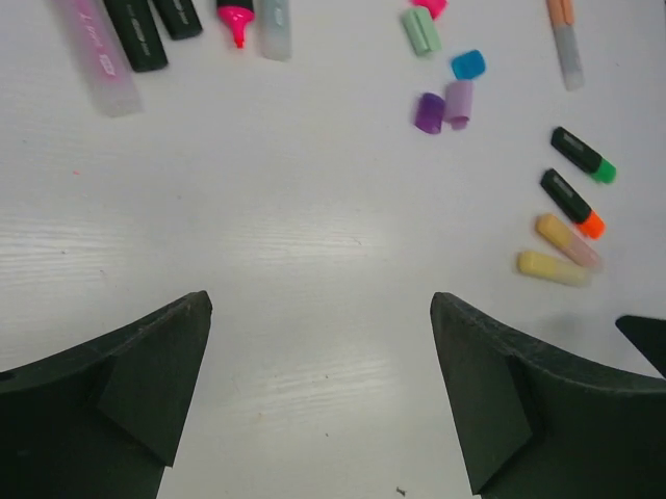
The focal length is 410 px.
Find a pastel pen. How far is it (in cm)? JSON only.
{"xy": [574, 150], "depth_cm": 46.8}
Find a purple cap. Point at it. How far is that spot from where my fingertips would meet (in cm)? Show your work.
Where the fingertips would meet: at (319, 299), depth: about 14.9 cm
Purple cap: at (431, 104), depth: about 37.0 cm
Forward = object depth - fingertip depth = 37.0 - 14.9 = 22.1 cm
Right of the fingertips: about 9.3 cm
Down from the fingertips: about -15.4 cm
Distance = sqrt(forward^2 + right^2 + down^2) = sqrt(22.1^2 + 9.3^2 + (-15.4)^2) = 28.5 cm
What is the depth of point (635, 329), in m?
0.332
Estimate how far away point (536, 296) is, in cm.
44.0
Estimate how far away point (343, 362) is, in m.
0.329
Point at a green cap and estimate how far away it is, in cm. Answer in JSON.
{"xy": [607, 172], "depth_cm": 48.9}
